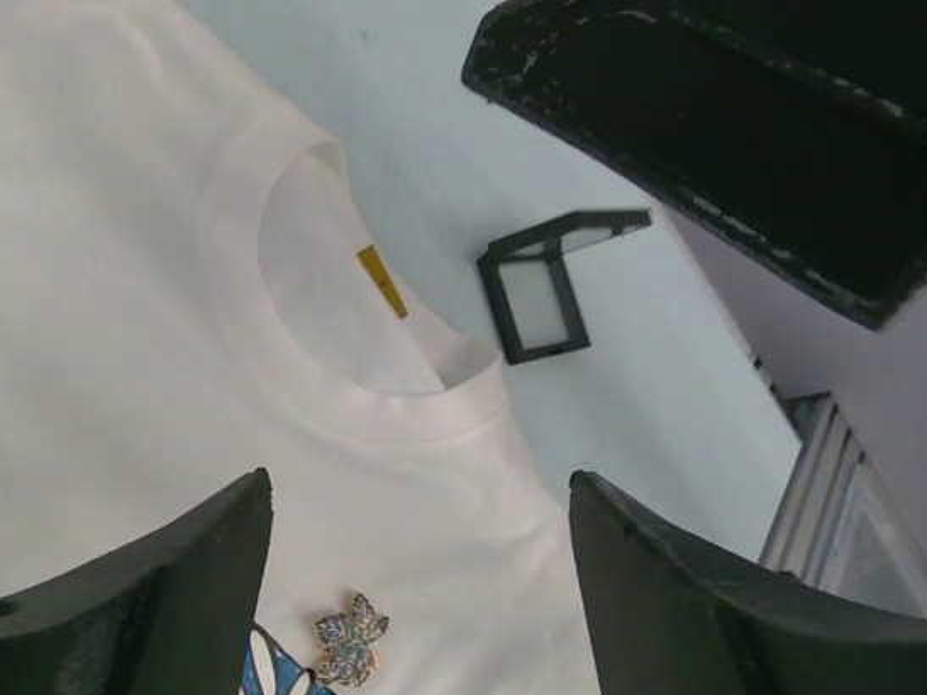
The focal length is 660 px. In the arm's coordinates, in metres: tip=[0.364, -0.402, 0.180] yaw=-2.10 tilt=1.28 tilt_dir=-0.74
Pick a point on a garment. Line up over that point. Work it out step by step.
Garment: pixel (94, 356)
Going straight down, the gripper lands at: (214, 556)
Offset right in the image ≈ -0.055 m
Offset up in the image ≈ 0.072 m
Image right, in the arm's axes = (cos(yaw), sin(yaw)) = (cos(-2.10), sin(-2.10)) = (-0.505, -0.863)
Image up, in the arm's axes = (-sin(yaw), cos(yaw)) = (0.863, -0.505)
Move = offset right × image right + offset up × image up = -0.055 × (-0.505, -0.863) + 0.072 × (0.863, -0.505) = (0.090, 0.011) m
Goal = tip + move = (0.364, -0.402) + (0.090, 0.011) = (0.454, -0.391) m
Distance to move = √(0.090² + 0.011²) = 0.091 m
Lined up before the move (within 0.02 m)? 0.091 ≥ 0.02, so no
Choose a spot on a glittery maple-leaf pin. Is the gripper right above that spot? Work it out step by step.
Glittery maple-leaf pin: pixel (346, 634)
Going straight down, the gripper lands at: (214, 556)
Offset right in the image ≈ 0.062 m
Offset up in the image ≈ -0.030 m
Image right, in the arm's axes = (cos(yaw), sin(yaw)) = (cos(-2.10), sin(-2.10)) = (-0.505, -0.863)
Image up, in the arm's axes = (-sin(yaw), cos(yaw)) = (0.863, -0.505)
Move = offset right × image right + offset up × image up = 0.062 × (-0.505, -0.863) + (-0.030) × (0.863, -0.505) = (-0.057, -0.038) m
Goal = tip + move = (0.364, -0.402) + (-0.057, -0.038) = (0.307, -0.440) m
Distance to move = √((-0.057)² + (-0.038)²) = 0.069 m
Lined up (within 0.02 m)? 0.069 ≥ 0.02, so no
